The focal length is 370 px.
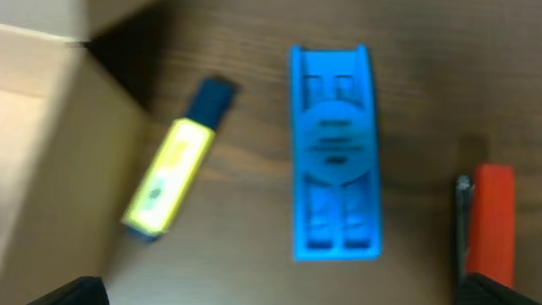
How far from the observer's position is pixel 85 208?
0.698 feet

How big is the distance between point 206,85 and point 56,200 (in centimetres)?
11.9

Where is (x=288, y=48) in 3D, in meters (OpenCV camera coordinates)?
(0.013, -0.078, 0.280)

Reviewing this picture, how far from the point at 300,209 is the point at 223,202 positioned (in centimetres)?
5.4

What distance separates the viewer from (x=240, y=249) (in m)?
0.24

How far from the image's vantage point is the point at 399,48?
10.94 inches

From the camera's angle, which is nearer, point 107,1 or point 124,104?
point 107,1

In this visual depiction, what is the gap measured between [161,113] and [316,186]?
4.85 inches

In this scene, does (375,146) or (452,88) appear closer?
(375,146)

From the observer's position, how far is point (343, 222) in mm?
236

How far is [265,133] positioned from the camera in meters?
0.26

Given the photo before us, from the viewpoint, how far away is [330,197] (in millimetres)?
239

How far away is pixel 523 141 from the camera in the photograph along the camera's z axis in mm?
259

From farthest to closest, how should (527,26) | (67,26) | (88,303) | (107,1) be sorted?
(527,26), (107,1), (67,26), (88,303)

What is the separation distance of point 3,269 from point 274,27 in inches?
8.88

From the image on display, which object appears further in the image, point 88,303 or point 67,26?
point 67,26

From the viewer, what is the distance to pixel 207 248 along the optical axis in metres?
0.24

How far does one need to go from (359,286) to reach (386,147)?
3.80 inches

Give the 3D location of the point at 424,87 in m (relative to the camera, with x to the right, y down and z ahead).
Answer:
(0.113, -0.048, 0.270)

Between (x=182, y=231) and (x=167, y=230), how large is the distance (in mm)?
10

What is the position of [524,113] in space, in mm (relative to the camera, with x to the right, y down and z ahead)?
(184, -28, 264)

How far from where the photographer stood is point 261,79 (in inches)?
10.79

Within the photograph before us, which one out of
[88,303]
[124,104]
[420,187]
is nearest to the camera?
[88,303]
